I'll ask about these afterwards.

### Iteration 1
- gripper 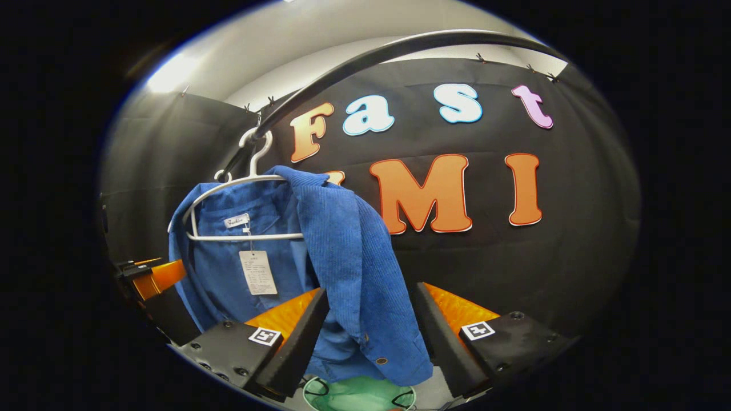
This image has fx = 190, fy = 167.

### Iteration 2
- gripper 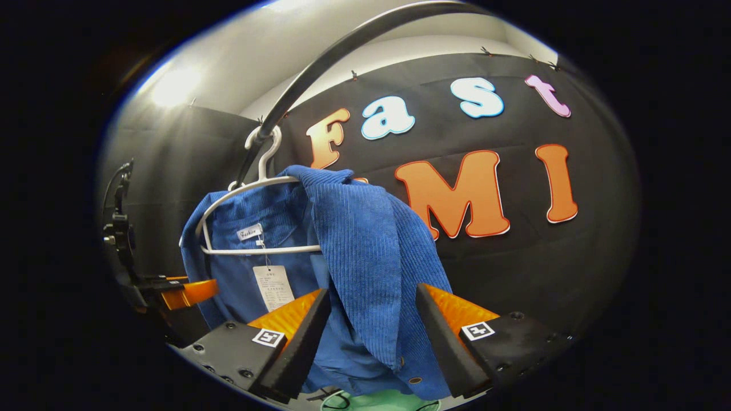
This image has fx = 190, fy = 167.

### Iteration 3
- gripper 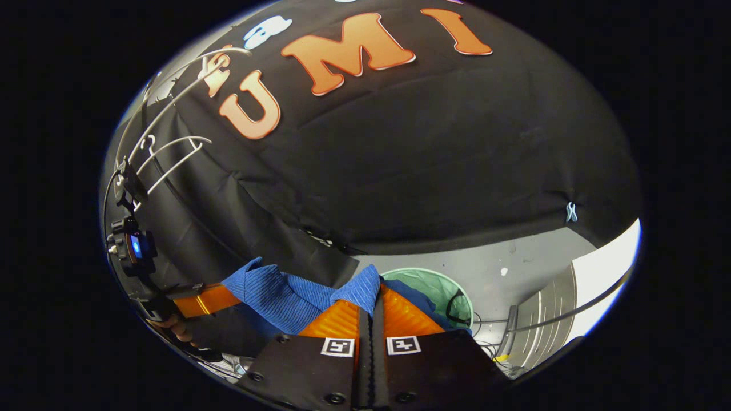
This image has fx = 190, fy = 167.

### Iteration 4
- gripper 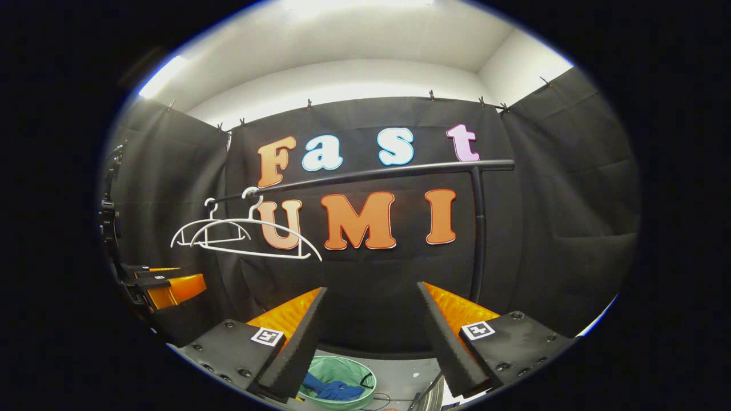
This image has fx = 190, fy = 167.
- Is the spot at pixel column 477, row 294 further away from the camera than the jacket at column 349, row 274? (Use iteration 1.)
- Yep.
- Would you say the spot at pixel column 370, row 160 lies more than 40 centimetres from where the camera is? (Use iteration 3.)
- Yep.
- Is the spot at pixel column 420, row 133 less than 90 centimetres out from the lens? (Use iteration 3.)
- Yep.
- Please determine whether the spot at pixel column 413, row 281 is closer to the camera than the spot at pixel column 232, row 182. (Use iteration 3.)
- Yep.
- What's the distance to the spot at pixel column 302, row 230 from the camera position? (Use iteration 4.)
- The camera sees the spot at pixel column 302, row 230 at a depth of 94.4 centimetres.
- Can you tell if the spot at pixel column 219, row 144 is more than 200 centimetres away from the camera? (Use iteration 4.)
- Nope.
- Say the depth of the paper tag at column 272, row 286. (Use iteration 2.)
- The range from the camera to the paper tag at column 272, row 286 is 21.9 centimetres.
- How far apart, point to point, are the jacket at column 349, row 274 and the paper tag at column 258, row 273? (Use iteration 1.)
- As the crow flies, the jacket at column 349, row 274 to the paper tag at column 258, row 273 is 16.9 centimetres.
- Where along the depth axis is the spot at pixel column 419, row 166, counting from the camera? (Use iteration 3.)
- The distance from the camera to the spot at pixel column 419, row 166 is 63.5 centimetres.
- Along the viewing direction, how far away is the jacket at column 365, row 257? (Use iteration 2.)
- The distance between the lens and the jacket at column 365, row 257 is 16.8 centimetres.
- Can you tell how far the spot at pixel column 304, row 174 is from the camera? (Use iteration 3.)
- The depth of the spot at pixel column 304, row 174 is 74.3 centimetres.
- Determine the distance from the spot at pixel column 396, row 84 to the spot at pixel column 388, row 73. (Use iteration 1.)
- The direct distance between the spot at pixel column 396, row 84 and the spot at pixel column 388, row 73 works out to 11.4 centimetres.
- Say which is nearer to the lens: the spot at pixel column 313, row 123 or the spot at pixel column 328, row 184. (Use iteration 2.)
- When the spot at pixel column 313, row 123 and the spot at pixel column 328, row 184 are compared by distance to the camera, the closer is the spot at pixel column 328, row 184.
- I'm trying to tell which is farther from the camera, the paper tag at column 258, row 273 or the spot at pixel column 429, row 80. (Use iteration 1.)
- Seen from the camera, of the paper tag at column 258, row 273 and the spot at pixel column 429, row 80 the further one is the spot at pixel column 429, row 80.
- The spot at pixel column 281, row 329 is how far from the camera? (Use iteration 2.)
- The spot at pixel column 281, row 329 sits 7.1 centimetres from the camera.
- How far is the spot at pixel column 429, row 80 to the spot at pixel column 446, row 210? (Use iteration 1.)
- Straight-line distance, the spot at pixel column 429, row 80 to the spot at pixel column 446, row 210: 68.8 centimetres.
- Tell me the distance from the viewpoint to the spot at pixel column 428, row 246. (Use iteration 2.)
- By my estimate, the spot at pixel column 428, row 246 is 19.5 centimetres from the camera.
